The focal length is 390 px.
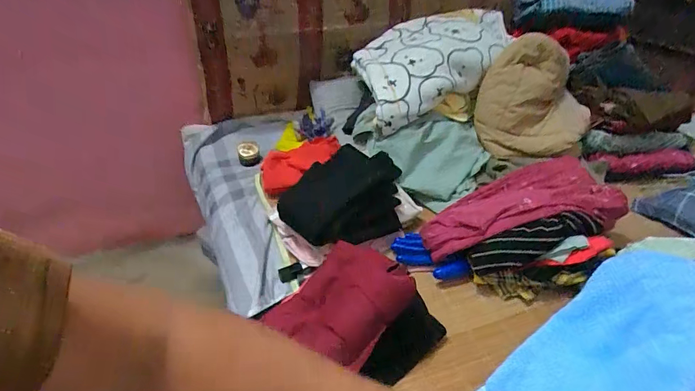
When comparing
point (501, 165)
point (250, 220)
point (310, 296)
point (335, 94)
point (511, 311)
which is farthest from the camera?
point (335, 94)

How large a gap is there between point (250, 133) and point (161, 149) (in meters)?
0.451

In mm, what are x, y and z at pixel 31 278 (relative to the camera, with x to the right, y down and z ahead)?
(-160, 42, 197)

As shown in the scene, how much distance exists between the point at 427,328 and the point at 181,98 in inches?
35.37

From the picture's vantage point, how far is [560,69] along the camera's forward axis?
0.932 metres

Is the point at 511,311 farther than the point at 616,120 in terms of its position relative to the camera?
No

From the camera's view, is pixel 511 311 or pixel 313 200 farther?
pixel 313 200

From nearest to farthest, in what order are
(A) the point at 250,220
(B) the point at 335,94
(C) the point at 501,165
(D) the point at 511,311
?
(D) the point at 511,311, (A) the point at 250,220, (C) the point at 501,165, (B) the point at 335,94

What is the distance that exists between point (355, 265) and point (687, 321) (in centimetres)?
46.6

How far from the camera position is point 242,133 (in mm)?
1074

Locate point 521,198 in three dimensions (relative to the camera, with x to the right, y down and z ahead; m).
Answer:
(0.306, 0.005, 0.686)

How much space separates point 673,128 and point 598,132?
18.9 centimetres

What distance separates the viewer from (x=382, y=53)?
3.129 feet

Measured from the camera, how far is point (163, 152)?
4.433ft

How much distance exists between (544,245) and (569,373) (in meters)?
0.202

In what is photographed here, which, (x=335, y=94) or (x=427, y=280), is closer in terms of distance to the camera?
(x=427, y=280)

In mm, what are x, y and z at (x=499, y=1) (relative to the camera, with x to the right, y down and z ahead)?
(432, -549, 1104)

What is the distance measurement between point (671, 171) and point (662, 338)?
54.4cm

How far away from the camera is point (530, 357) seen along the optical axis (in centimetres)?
58.1

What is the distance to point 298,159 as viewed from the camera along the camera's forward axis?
0.911m

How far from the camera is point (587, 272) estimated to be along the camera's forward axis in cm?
65.3

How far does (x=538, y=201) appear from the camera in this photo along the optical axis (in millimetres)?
690

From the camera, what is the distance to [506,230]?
0.674m
